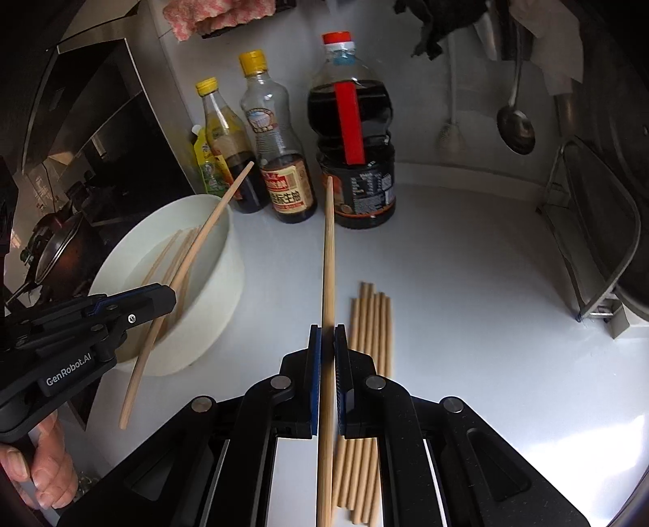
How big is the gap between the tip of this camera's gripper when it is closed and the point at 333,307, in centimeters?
2.1

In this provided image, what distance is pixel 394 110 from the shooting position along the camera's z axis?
1.026 ft

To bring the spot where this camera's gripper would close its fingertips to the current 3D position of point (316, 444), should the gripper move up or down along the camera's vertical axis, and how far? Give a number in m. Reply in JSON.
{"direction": "down", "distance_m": 0.117}

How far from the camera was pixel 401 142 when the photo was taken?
0.352 m

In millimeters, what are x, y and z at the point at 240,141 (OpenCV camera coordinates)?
(-130, -204, 323)

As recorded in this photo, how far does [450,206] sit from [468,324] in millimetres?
203

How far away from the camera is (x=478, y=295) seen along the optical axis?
0.250 m

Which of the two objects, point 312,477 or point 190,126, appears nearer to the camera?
point 312,477

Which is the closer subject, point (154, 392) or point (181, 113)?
point (154, 392)

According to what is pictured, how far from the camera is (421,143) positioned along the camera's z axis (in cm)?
34.1

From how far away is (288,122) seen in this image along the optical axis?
0.889 ft

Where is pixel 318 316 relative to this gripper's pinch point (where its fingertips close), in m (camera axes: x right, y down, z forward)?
(-0.010, 0.008, 0.144)

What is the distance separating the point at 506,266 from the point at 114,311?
1.265 ft

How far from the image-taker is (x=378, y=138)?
0.256m

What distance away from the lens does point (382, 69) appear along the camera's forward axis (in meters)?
0.263

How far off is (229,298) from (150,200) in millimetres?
466

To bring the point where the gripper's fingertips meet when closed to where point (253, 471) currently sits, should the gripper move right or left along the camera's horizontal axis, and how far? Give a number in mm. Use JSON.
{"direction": "left", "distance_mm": 18}

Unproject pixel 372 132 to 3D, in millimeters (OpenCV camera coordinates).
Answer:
(53, -164, 247)

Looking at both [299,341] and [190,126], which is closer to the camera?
[299,341]

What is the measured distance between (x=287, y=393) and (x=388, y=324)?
19.2 cm

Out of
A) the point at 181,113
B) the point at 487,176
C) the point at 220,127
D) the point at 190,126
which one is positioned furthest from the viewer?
the point at 190,126

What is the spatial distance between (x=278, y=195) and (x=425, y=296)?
0.772 ft

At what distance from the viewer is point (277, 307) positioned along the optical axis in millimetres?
290

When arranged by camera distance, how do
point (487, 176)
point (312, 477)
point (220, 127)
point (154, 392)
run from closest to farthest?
point (312, 477) → point (154, 392) → point (220, 127) → point (487, 176)

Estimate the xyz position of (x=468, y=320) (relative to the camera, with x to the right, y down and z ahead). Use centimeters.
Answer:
(15.3, 4.8, 23.5)

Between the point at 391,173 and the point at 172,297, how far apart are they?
10.92 inches

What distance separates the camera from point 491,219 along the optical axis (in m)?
0.316
